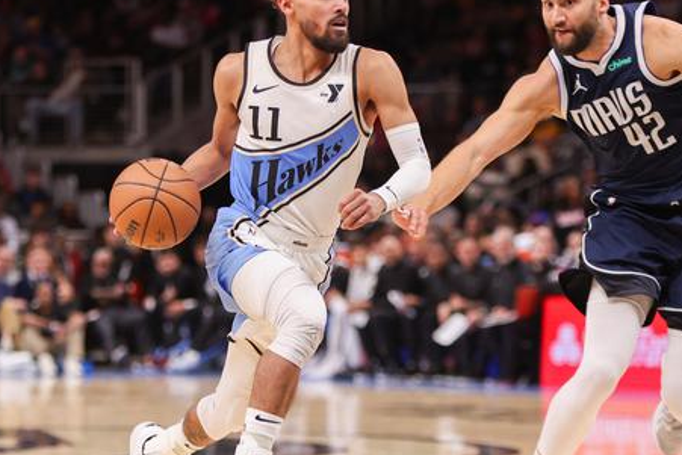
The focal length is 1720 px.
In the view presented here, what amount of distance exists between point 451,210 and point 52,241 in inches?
185

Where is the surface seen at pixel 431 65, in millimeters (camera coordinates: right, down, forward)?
(1192, -2125, 22684)

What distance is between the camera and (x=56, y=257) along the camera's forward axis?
1980 cm

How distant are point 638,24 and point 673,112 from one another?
1.13ft

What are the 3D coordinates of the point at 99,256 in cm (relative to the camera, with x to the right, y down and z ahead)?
(-273, 32, 1943)

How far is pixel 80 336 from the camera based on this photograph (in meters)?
19.1

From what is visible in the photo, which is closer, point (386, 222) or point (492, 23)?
point (386, 222)

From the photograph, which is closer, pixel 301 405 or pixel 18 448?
pixel 18 448

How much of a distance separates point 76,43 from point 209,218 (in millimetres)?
4465

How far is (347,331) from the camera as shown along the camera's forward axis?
60.1 ft

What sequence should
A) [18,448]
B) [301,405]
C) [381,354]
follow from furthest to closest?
[381,354], [301,405], [18,448]

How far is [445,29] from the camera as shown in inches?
935

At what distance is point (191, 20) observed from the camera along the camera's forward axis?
24526 mm

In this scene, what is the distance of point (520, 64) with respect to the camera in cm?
2187

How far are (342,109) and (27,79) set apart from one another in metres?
18.0

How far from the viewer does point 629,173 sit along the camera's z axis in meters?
6.32

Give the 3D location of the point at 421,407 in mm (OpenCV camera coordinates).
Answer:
(641, 1439, 13777)

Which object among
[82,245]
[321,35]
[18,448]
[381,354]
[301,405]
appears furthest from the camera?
[82,245]

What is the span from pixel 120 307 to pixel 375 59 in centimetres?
1355

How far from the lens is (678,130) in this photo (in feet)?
20.4

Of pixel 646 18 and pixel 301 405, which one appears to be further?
pixel 301 405

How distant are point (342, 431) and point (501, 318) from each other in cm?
601
